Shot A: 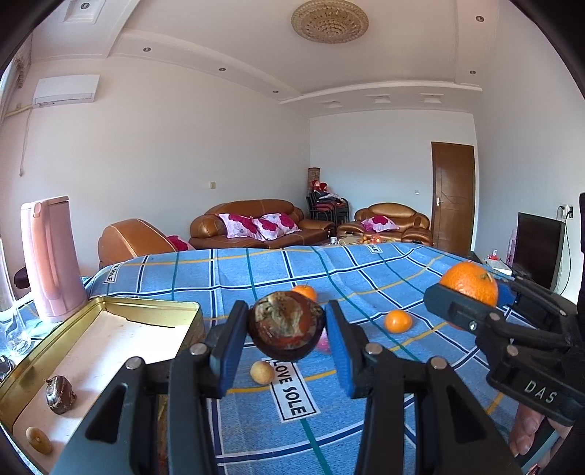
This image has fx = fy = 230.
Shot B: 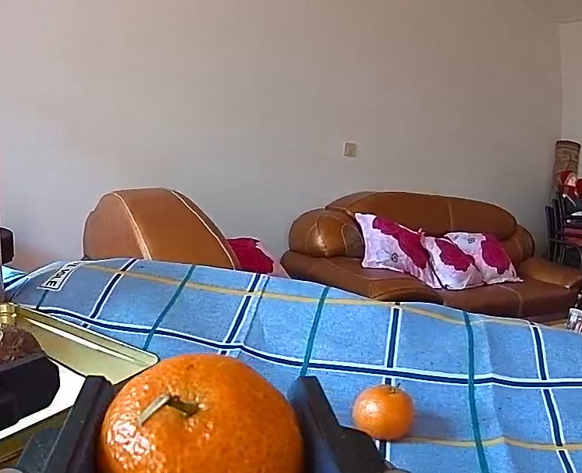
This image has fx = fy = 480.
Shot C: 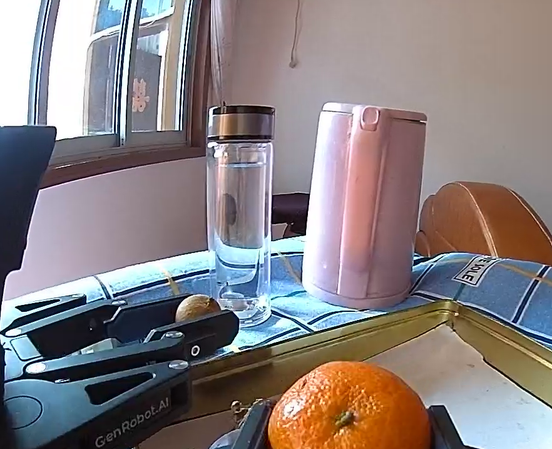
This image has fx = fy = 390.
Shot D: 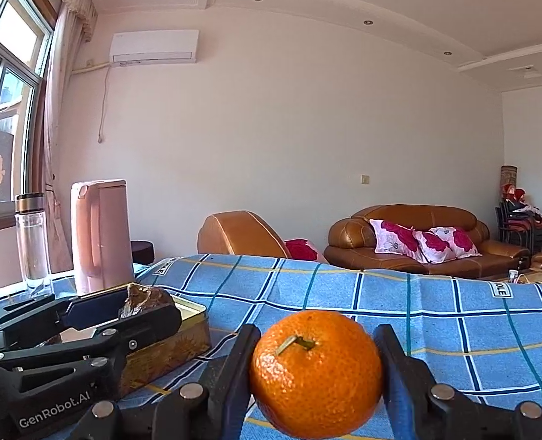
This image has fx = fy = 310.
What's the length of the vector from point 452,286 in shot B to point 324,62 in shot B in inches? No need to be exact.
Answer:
I'd say 62 inches.
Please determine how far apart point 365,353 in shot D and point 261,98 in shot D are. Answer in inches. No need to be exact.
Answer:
My estimate is 113 inches.
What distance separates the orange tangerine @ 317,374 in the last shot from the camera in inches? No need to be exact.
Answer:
Estimated at 3 inches.
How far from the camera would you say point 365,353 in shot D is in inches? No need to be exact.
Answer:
3 inches or so.
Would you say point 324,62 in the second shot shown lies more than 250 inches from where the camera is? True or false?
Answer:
False.
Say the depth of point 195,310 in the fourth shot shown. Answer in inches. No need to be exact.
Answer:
It's roughly 15 inches from the lens.
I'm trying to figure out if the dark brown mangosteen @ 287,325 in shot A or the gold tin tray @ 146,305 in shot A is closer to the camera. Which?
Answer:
It's the dark brown mangosteen.
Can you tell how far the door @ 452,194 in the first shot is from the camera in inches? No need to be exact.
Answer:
I'd estimate 127 inches.
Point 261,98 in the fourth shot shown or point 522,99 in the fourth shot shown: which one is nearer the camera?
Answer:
Point 261,98 in the fourth shot shown is nearer the lens.
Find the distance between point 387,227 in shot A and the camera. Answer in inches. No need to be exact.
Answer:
It's roughly 127 inches from the lens.
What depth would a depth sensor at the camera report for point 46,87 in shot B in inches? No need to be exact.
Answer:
Estimated at 88 inches.
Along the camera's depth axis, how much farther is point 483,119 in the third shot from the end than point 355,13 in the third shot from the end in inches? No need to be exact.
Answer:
It's 24 inches farther away.
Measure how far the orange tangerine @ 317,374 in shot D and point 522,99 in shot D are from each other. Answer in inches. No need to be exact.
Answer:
Roughly 201 inches in a straight line.
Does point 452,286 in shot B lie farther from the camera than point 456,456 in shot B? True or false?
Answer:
True.
